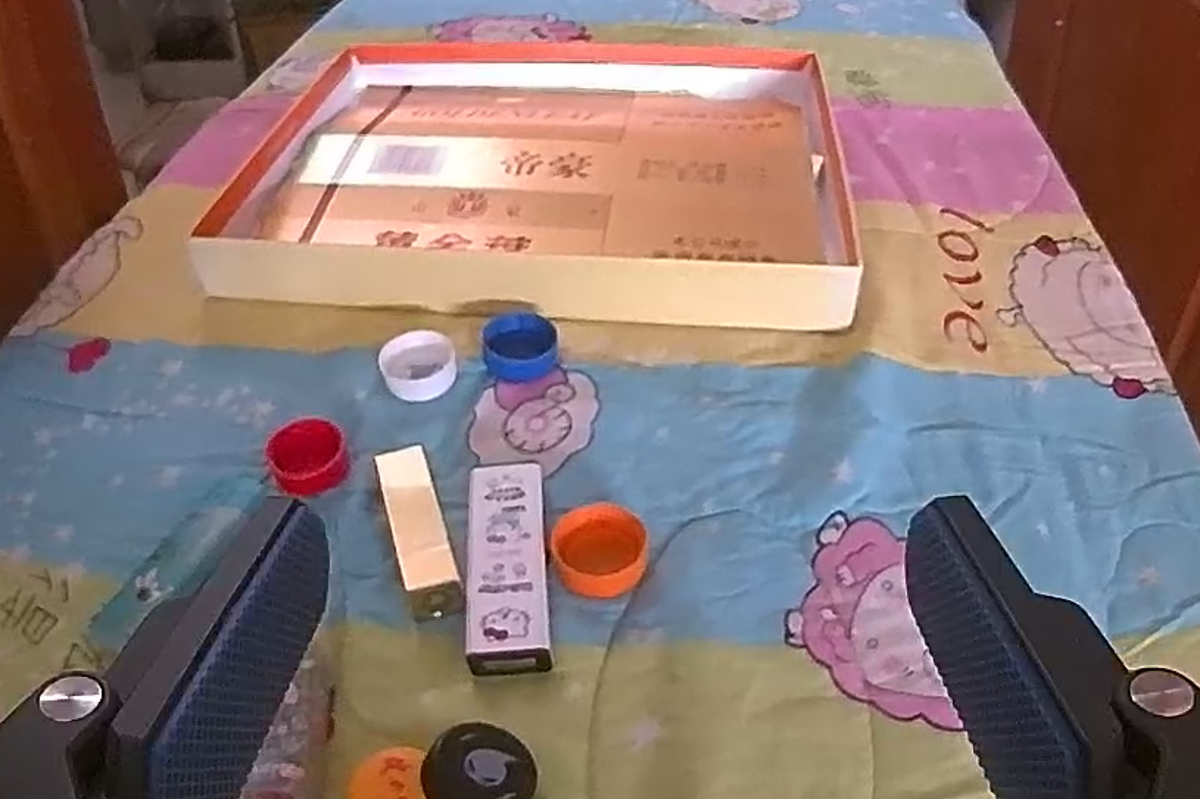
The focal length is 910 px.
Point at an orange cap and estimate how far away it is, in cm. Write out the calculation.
Location: (601, 551)
Edges: (548, 551), (648, 551)
Size in pixels = 648 - 548 = 100 px
Physical size ≈ 3.2 cm
Depth = focal length × physical size / size in pixels = 910 × 3.2 / 100 = 29.1 cm
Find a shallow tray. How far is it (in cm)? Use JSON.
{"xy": [524, 293], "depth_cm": 37.9}
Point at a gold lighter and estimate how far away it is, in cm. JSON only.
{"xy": [417, 533], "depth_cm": 27.6}
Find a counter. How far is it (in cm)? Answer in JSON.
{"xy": [937, 437], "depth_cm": 32.5}
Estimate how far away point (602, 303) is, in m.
0.377
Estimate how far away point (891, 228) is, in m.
0.440
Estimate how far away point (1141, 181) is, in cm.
82.5
